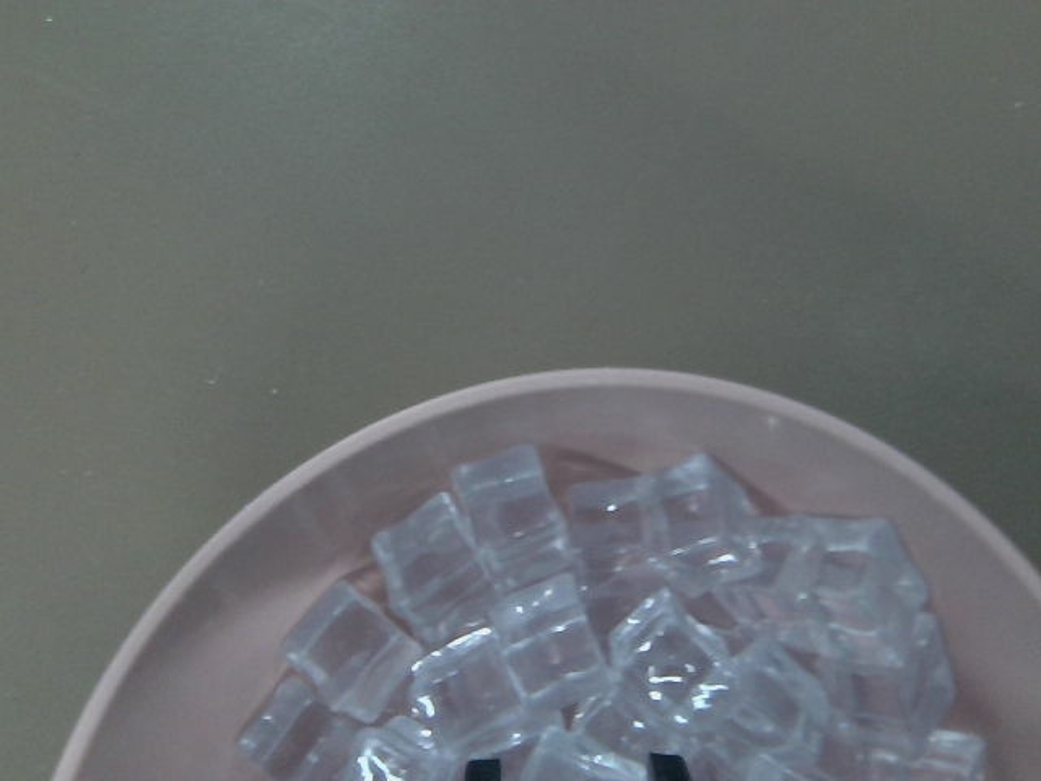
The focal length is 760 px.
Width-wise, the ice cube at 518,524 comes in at 23mm.
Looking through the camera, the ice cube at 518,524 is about 195mm away.
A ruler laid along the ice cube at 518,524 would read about 37mm.
